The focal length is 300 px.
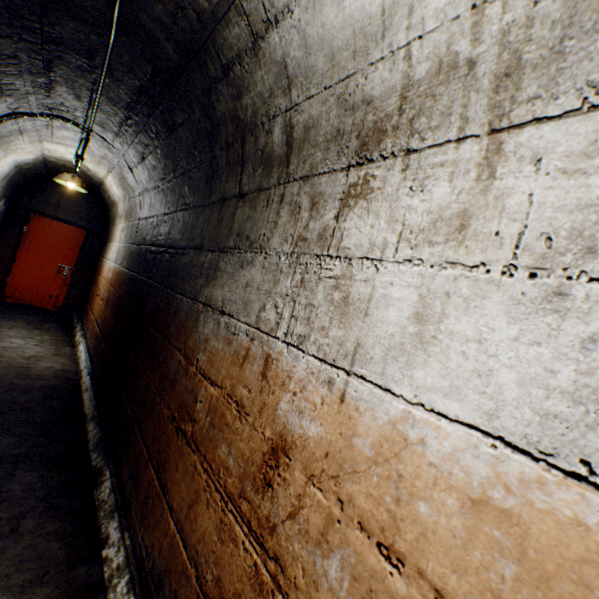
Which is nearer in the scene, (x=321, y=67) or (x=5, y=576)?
(x=321, y=67)

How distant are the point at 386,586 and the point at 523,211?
2.85 feet

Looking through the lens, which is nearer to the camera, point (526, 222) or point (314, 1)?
point (526, 222)

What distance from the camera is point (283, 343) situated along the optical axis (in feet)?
3.73

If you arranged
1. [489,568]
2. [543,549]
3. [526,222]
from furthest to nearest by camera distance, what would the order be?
[526,222], [489,568], [543,549]

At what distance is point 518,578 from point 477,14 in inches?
47.3

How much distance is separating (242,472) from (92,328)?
4982mm

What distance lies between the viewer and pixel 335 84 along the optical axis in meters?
1.12

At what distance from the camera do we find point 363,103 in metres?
1.03

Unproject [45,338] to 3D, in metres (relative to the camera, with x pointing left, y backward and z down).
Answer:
(4.40, -5.19, 0.67)

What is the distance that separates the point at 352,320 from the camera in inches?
36.0

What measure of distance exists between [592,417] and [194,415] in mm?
1509

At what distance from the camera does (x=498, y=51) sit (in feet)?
2.35

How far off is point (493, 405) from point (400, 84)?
0.93m

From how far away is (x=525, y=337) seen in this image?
0.58 m

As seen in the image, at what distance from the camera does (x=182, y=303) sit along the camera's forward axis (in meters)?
2.06

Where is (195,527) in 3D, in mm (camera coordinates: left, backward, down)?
(444, -1273, 969)

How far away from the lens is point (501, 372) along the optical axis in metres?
0.60

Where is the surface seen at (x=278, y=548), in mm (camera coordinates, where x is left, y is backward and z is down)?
(64, -911, 759)

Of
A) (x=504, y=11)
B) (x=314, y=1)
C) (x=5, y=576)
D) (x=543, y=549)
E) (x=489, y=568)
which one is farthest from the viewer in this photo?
(x=5, y=576)

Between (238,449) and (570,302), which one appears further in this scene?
(238,449)

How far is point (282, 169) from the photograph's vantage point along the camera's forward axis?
4.62 ft

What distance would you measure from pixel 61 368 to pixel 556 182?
538 centimetres
